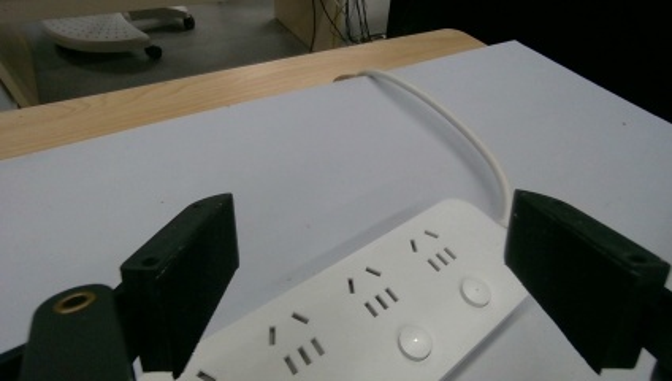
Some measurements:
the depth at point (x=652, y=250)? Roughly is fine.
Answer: 9 in
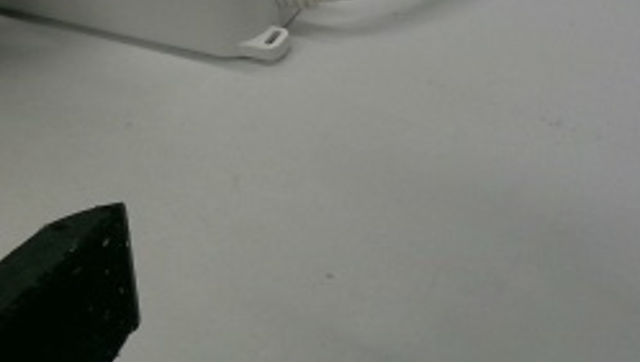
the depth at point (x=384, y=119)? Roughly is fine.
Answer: 8 in
